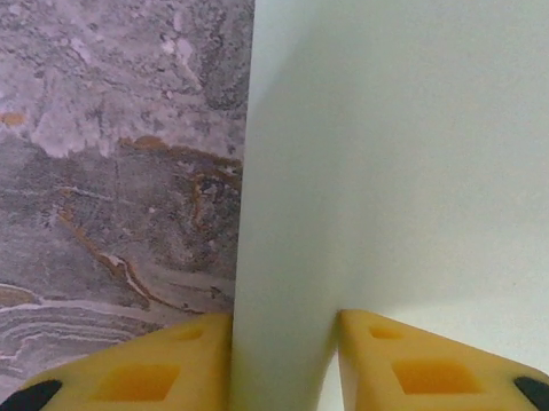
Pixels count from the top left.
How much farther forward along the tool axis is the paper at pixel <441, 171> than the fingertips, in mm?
12 mm

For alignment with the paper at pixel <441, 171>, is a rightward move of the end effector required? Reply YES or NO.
YES

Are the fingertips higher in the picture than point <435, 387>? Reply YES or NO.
YES

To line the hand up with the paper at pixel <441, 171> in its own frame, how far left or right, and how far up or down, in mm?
right: 31 mm; up: 32 mm

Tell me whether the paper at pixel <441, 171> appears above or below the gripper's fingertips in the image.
above

